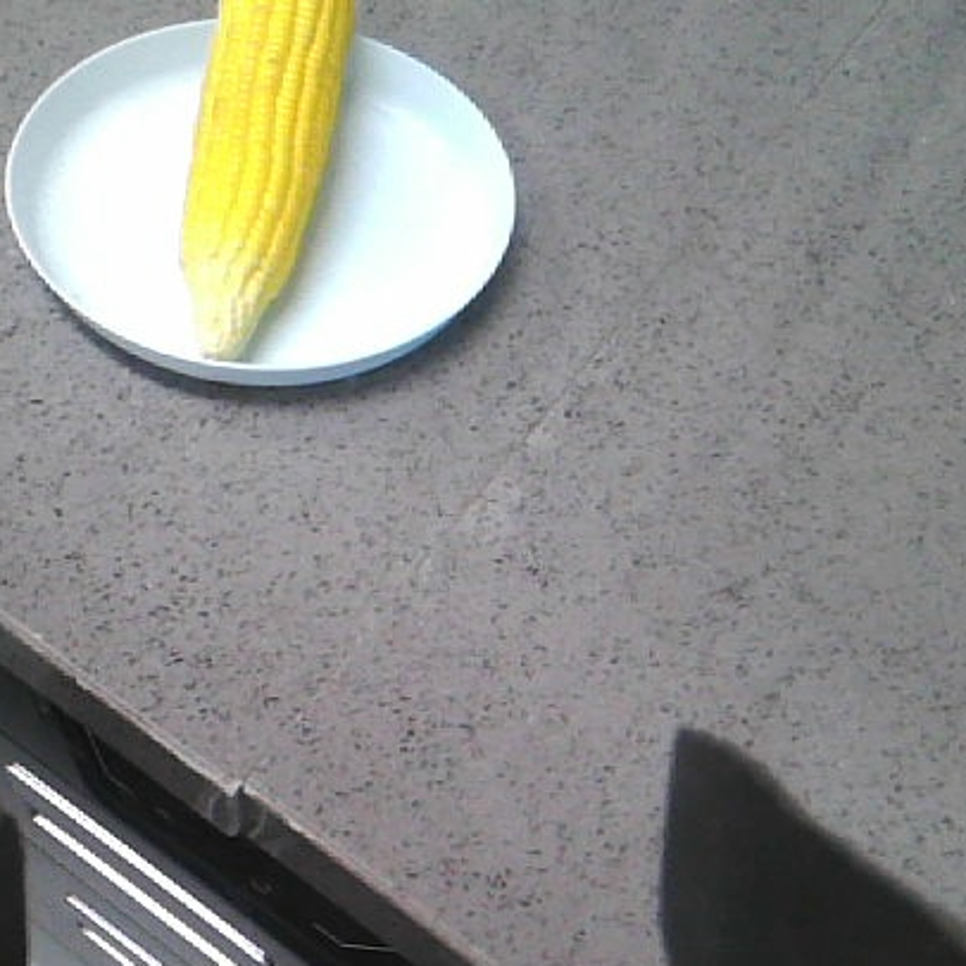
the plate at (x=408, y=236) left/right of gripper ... right
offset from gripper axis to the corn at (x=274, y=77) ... left by 24 millimeters / up by 79 millimeters
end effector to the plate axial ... 354 millimeters
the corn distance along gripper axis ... 339 millimeters
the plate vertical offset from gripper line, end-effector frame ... up by 24 millimeters
